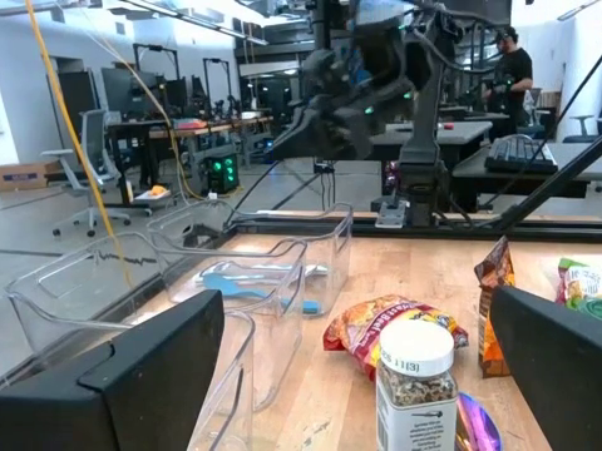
Which of the white-lidded jar at (415, 368) or the spot at (31, 107) is the shorter distance from the camera?
The white-lidded jar at (415, 368).
Which has the lower depth value, the spot at (295, 375) or the spot at (72, 54)?
The spot at (295, 375).
what depth is the spot at (509, 322) at
Answer in m.
0.095 metres.
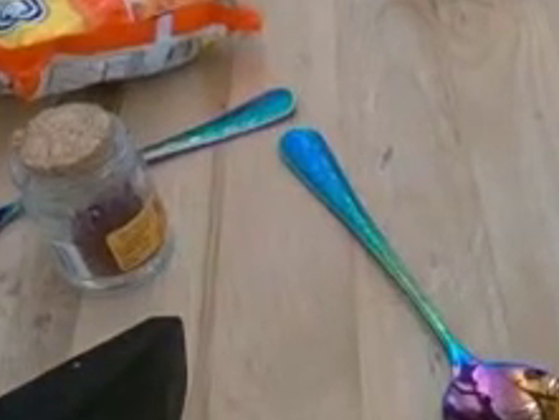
Which of the spot at (284, 352) or the spot at (165, 378) is the shorter distance from the camera?
The spot at (165, 378).
Which has the lower depth value, the small cork-topped spice jar at (84, 191) or the spot at (51, 259)?
The small cork-topped spice jar at (84, 191).
what depth is the spot at (299, 82) at
Answer in m.
0.346 metres.
